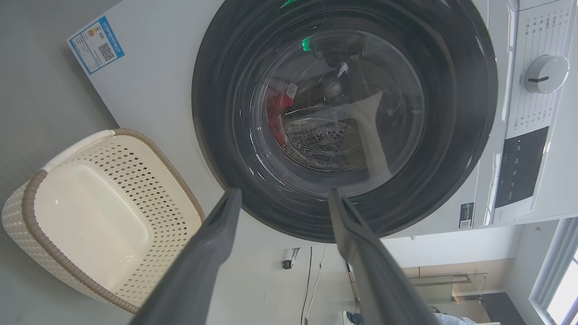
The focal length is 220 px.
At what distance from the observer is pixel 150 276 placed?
1.205ft

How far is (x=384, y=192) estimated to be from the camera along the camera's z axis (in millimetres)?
387

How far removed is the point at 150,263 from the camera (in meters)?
0.388

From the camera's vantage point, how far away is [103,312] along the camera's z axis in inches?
15.29
